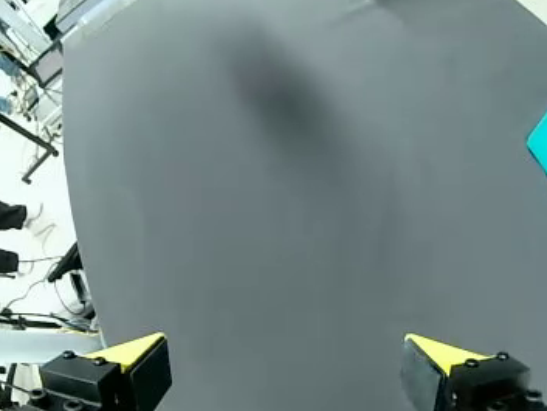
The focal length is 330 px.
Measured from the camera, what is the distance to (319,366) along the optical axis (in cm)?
34.3

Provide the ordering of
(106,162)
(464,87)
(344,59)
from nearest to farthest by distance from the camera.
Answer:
(464,87), (344,59), (106,162)

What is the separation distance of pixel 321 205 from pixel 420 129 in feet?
0.573

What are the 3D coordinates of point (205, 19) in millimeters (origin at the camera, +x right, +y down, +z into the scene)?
(-147, -396, 601)

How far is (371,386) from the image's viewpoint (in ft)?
1.049

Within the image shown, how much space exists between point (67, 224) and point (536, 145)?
1919mm

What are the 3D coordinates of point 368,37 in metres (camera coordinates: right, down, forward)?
(0.154, -0.282, 0.477)

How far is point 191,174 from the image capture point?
1.550 ft

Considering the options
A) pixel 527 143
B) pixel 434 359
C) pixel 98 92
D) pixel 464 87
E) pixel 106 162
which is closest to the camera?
pixel 434 359

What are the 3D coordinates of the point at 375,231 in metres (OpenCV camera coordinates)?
(0.123, 0.031, 0.377)

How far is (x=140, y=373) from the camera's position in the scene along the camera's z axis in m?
0.085

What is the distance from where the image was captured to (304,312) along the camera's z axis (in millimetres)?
368

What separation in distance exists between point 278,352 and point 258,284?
0.088m

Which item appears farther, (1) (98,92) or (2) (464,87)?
(1) (98,92)

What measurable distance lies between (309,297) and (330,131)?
223 millimetres

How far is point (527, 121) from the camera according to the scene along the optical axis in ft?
1.194

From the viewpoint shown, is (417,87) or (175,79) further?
(175,79)

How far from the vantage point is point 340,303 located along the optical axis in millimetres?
361

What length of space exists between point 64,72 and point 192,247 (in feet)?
2.305

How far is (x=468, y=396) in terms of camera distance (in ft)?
0.191

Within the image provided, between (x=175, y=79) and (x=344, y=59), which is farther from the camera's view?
(x=175, y=79)

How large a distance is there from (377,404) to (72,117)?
787mm

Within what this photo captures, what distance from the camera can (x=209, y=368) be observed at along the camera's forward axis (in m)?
0.373
